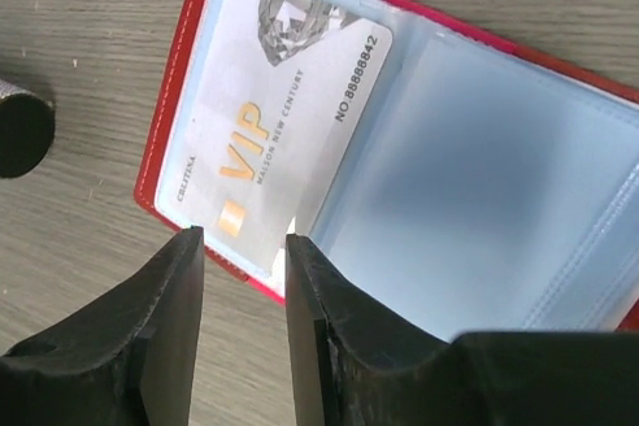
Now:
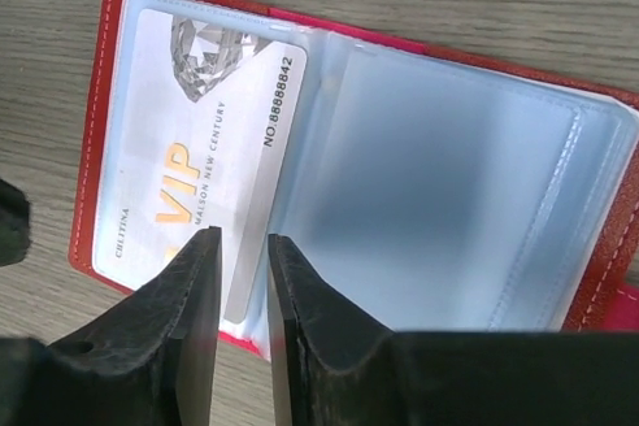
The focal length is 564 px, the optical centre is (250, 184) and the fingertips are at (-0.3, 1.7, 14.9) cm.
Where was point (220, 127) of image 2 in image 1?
[294, 95]
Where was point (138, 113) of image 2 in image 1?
[217, 68]
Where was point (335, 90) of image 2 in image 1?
[409, 74]
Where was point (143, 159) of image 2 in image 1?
[216, 112]
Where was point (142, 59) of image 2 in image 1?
[229, 15]
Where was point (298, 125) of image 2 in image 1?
[372, 105]
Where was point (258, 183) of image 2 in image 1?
[324, 154]
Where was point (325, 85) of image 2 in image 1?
[403, 69]
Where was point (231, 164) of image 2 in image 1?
[300, 131]
